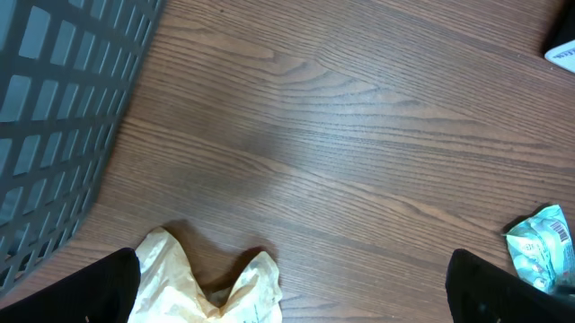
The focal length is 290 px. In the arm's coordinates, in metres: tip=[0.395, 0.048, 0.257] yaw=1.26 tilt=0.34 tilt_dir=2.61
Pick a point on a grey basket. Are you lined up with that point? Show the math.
Grey basket: pixel (75, 41)
Spot straight below the gripper: (272, 163)
Error right in the image ≈ -0.128 m
Error up in the image ≈ 0.098 m
Image right, in the arm's axes = (cos(yaw), sin(yaw)) = (cos(1.26), sin(1.26)) = (0.306, 0.952)
Image up, in the arm's axes = (-sin(yaw), cos(yaw)) = (-0.952, 0.306)
Move = error right · image right + error up · image up = -0.128 · (0.306, 0.952) + 0.098 · (-0.952, 0.306) = (-0.132, -0.092) m
New position = tip + move = (0.395, 0.048) + (-0.132, -0.092) = (0.263, -0.044) m
Length of the move = √((-0.132)² + (-0.092)²) = 0.161 m
Lined up (within 0.02 m)? 0.161 ≥ 0.02, so no
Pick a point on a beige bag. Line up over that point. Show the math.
Beige bag: pixel (171, 300)
Spot straight below the gripper: (272, 163)
Error right in the image ≈ -0.109 m
Error up in the image ≈ -0.141 m
Image right, in the arm's axes = (cos(yaw), sin(yaw)) = (cos(1.26), sin(1.26)) = (0.306, 0.952)
Image up, in the arm's axes = (-sin(yaw), cos(yaw)) = (-0.952, 0.306)
Move = error right · image right + error up · image up = -0.109 · (0.306, 0.952) + (-0.141) · (-0.952, 0.306) = (0.101, -0.147) m
New position = tip + move = (0.395, 0.048) + (0.101, -0.147) = (0.496, -0.099) m
Length of the move = √(0.101² + (-0.147)²) = 0.178 m
Lined up already (within 0.02 m)? 0.178 ≥ 0.02, so no
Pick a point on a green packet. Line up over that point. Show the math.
Green packet: pixel (540, 245)
Spot straight below the gripper: (272, 163)
Error right in the image ≈ 0.352 m
Error up in the image ≈ -0.106 m
Image right, in the arm's axes = (cos(yaw), sin(yaw)) = (cos(1.26), sin(1.26)) = (0.306, 0.952)
Image up, in the arm's axes = (-sin(yaw), cos(yaw)) = (-0.952, 0.306)
Move = error right · image right + error up · image up = 0.352 · (0.306, 0.952) + (-0.106) · (-0.952, 0.306) = (0.209, 0.303) m
New position = tip + move = (0.395, 0.048) + (0.209, 0.303) = (0.604, 0.351) m
Length of the move = √(0.209² + 0.303²) = 0.368 m
Lined up already (within 0.02 m)? 0.368 ≥ 0.02, so no
